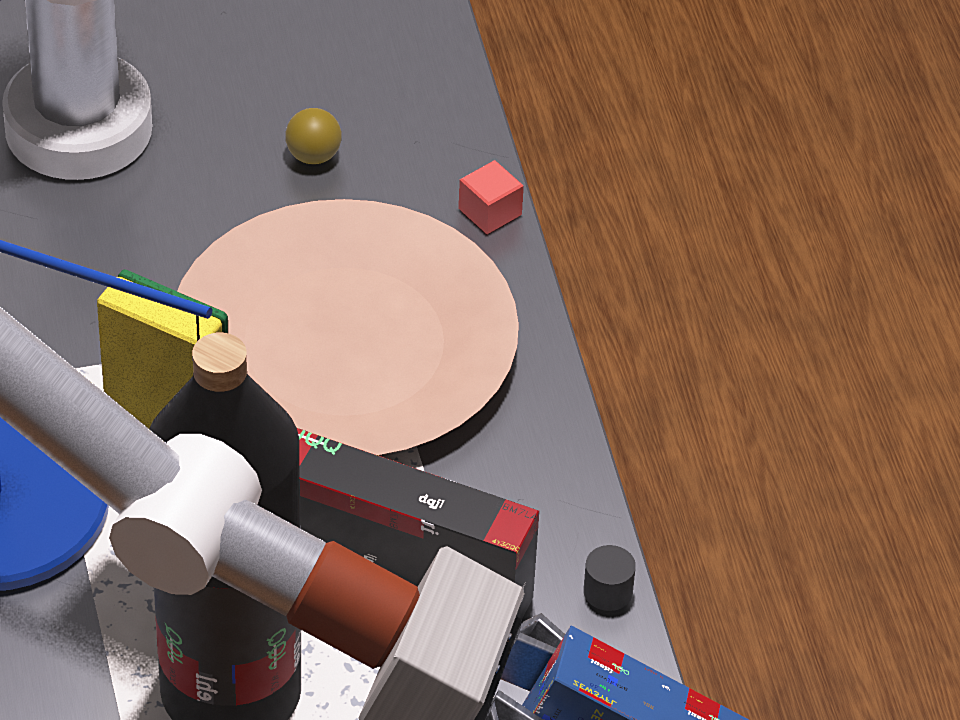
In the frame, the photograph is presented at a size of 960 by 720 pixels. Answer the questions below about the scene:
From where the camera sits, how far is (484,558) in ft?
7.029

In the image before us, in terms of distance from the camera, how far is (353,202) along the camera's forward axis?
2417mm

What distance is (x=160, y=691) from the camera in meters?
2.153

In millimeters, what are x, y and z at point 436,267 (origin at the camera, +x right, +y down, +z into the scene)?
(-30, -64, 2390)

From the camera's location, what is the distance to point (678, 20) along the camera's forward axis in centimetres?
359.6

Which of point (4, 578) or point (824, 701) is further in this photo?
point (824, 701)

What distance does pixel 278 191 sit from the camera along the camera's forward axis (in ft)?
8.041

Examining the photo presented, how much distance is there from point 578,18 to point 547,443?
4.441 feet

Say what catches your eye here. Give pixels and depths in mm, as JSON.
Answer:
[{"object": "cap", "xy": [609, 577], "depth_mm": 2195}, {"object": "plate", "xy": [363, 318], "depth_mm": 2366}]

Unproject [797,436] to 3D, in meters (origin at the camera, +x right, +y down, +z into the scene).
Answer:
(0.294, 0.071, 3.223)

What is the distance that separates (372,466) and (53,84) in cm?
42.2

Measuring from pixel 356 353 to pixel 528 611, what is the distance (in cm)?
24.1

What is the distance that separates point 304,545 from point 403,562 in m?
0.411

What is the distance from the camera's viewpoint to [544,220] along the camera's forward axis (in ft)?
11.148

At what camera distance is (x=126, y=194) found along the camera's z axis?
2.444m

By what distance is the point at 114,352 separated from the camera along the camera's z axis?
81.64 inches

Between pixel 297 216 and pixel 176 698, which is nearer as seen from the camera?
pixel 176 698

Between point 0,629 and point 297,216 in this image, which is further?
point 297,216
